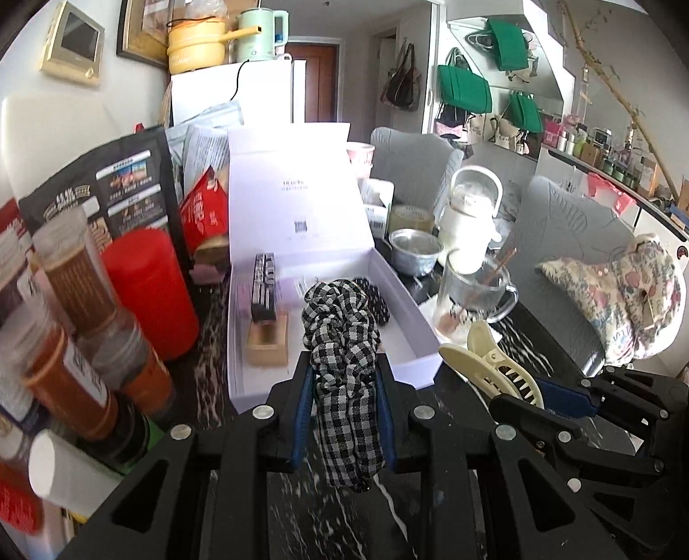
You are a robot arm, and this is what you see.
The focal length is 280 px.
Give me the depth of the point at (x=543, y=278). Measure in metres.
0.506 metres, roughly.
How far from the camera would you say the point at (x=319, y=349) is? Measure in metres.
The point at (x=319, y=349) sits about 0.107 metres away.
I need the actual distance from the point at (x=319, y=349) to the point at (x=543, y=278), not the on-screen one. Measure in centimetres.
About 61.5 centimetres apart.
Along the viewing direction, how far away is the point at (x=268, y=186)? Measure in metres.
About 0.426 metres from the camera.
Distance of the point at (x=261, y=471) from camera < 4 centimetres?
no
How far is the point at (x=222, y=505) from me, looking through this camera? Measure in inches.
It's about 1.6 inches away.
